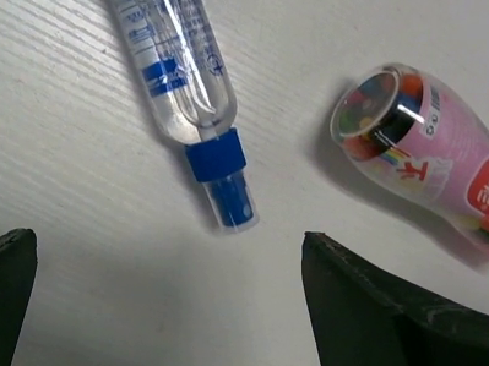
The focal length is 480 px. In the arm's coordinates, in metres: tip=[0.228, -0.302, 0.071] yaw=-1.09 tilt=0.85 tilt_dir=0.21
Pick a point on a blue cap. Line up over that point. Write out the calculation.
Blue cap: pixel (218, 159)
Where the gripper would land: (130, 214)
Gap right in the image: about 0.030 m
Gap up in the image: about 0.024 m
Image right, in the arm's axes = (cos(yaw), sin(yaw)) = (cos(-1.09), sin(-1.09)) = (0.462, -0.887)
Image up, in the arm's axes = (-sin(yaw), cos(yaw)) = (0.887, 0.462)
Move = gap right * image right + gap up * image up = 0.030 * (0.462, -0.887) + 0.024 * (0.887, 0.462) = (0.035, -0.016) m
New position = tip + move = (0.228, -0.302) + (0.035, -0.016) = (0.263, -0.318) m
Length of the move = sqrt(0.035^2 + (-0.016)^2) = 0.038 m
Lined up before moving (within 0.02 m)? 0.038 >= 0.02, so no
